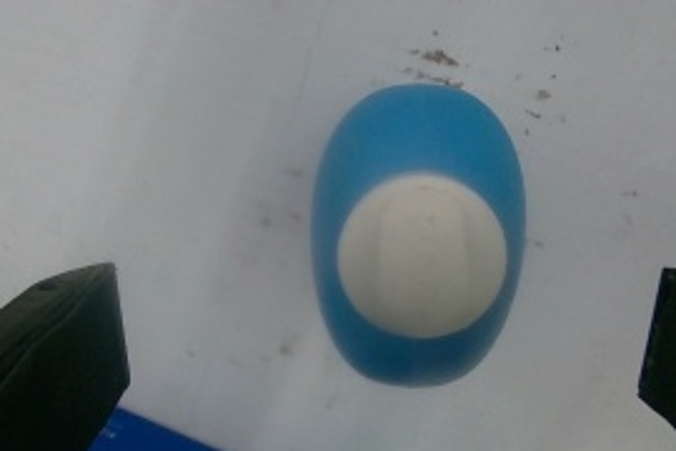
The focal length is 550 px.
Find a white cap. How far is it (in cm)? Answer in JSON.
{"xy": [424, 256], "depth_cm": 9.7}
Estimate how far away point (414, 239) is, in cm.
9.6
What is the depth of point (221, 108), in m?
0.293
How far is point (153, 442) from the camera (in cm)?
32.2
